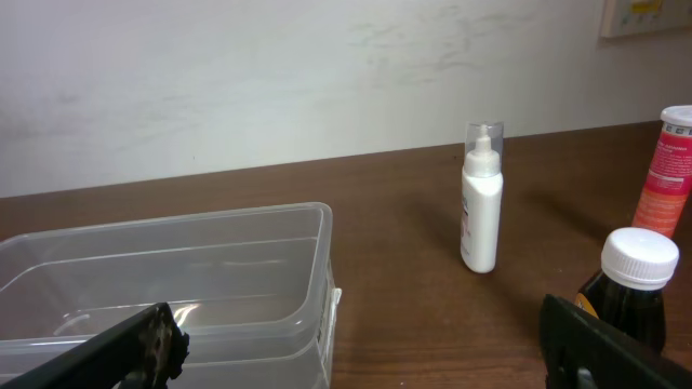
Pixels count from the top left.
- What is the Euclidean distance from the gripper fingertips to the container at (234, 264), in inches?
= 10.0
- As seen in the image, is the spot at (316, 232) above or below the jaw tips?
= above
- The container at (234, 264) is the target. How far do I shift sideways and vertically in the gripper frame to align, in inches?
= left by 4.0, down by 4.9
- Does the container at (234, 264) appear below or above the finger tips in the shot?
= above
